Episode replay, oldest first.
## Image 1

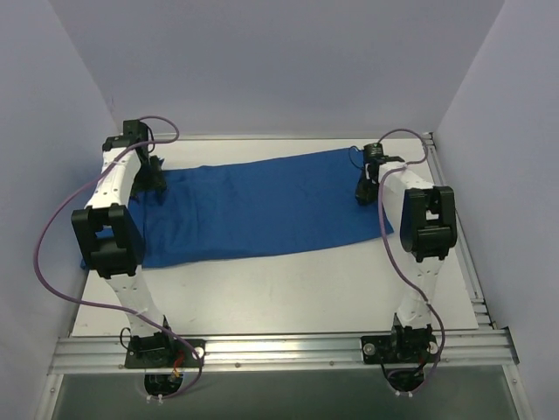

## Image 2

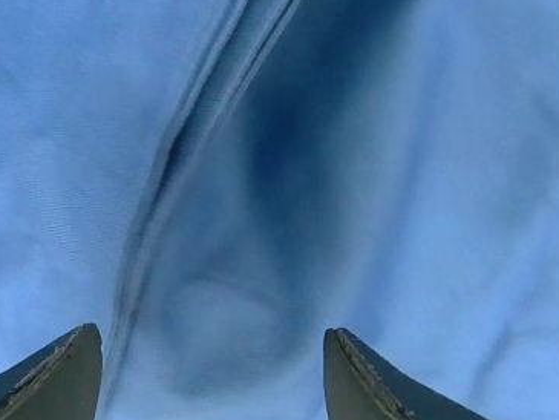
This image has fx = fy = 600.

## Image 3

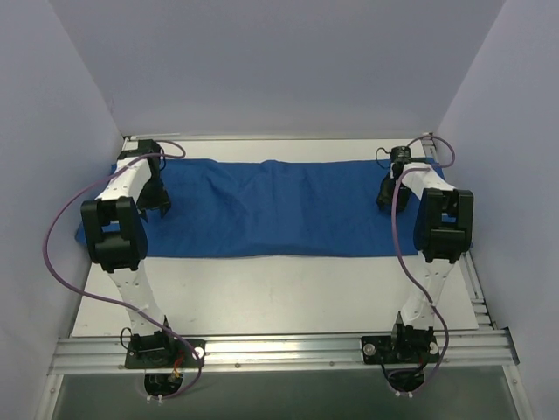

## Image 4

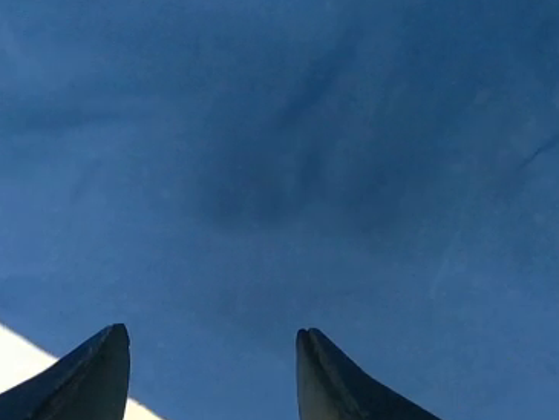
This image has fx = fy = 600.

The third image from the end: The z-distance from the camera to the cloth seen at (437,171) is 20 cm.
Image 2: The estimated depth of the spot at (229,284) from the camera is 21 cm.
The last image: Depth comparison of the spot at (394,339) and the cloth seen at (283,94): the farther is the spot at (394,339).
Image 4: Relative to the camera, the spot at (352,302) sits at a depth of 19 cm.
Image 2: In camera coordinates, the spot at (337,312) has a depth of 21 cm.
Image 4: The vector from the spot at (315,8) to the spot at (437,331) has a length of 10 cm.
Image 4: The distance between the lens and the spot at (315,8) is 15 cm.
